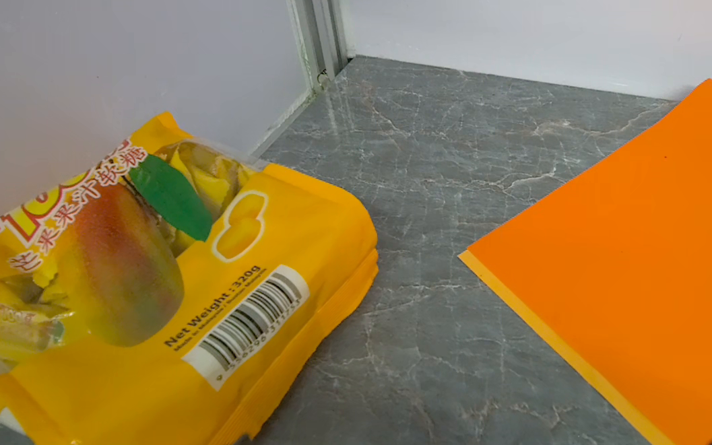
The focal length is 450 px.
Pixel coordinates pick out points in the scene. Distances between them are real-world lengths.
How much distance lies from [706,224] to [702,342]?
8.6cm

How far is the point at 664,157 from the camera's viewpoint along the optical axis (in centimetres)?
28.8

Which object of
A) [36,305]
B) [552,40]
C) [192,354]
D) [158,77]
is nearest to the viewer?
[192,354]

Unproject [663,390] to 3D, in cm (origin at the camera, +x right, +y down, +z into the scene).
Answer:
(14.1, 7.3, 18.4)

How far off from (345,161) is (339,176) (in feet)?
0.054

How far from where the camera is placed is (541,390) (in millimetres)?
199

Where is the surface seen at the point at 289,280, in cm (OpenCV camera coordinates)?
(-2.4, 2.2, 19.5)

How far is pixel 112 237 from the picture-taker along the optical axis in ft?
0.759

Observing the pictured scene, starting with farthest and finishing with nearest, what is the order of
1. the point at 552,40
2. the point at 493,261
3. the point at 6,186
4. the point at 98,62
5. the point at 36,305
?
1. the point at 552,40
2. the point at 98,62
3. the point at 6,186
4. the point at 493,261
5. the point at 36,305

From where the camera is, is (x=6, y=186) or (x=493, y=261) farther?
(x=6, y=186)

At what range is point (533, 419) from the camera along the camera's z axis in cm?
19.1

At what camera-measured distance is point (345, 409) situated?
8.43 inches

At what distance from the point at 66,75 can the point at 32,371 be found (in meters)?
0.169

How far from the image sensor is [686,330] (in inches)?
7.89

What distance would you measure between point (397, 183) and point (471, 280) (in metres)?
0.097

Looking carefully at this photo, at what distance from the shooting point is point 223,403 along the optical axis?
184 mm

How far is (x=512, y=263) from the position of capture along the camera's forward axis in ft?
0.825

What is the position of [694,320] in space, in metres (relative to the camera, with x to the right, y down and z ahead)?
(0.175, 0.048, 0.203)

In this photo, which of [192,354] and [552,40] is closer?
[192,354]

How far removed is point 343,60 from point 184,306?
1.145ft

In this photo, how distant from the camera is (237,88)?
15.70 inches

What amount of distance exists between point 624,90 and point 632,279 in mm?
232

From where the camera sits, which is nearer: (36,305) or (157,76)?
(36,305)
